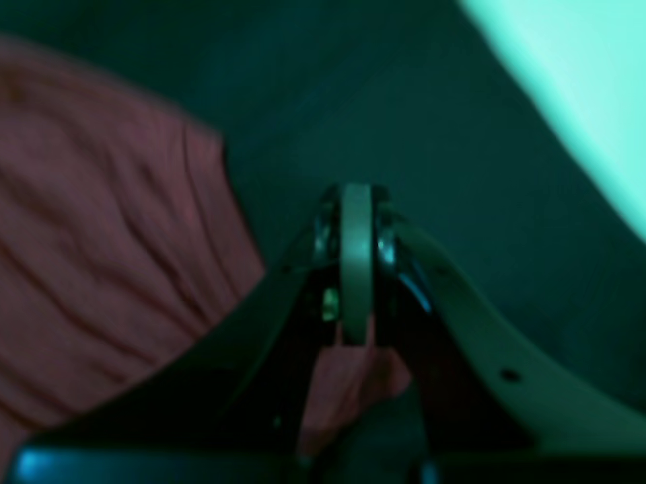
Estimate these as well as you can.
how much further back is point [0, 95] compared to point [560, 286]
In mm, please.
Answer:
47
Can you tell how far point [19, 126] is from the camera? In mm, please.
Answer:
202
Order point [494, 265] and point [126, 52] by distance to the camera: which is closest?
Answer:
point [494, 265]
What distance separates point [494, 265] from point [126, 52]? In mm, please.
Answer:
213
